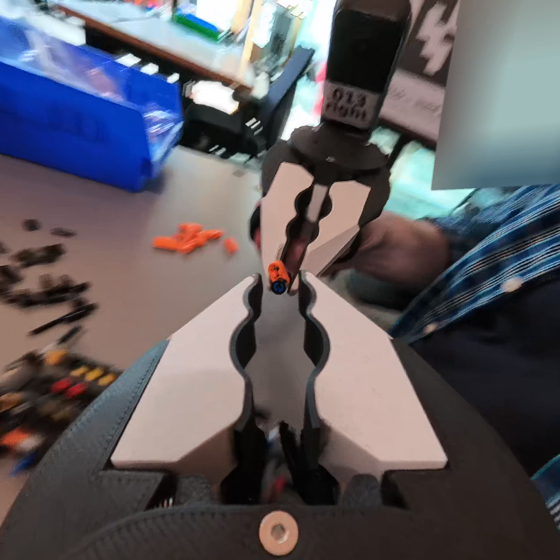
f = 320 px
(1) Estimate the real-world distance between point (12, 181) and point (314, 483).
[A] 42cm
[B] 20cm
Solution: A
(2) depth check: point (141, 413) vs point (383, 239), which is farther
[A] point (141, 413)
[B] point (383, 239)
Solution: B
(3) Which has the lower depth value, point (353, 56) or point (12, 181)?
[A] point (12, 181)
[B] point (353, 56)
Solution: B
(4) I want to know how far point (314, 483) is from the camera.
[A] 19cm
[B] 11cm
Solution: A
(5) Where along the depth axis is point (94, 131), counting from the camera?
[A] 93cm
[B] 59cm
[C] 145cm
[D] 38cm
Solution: D
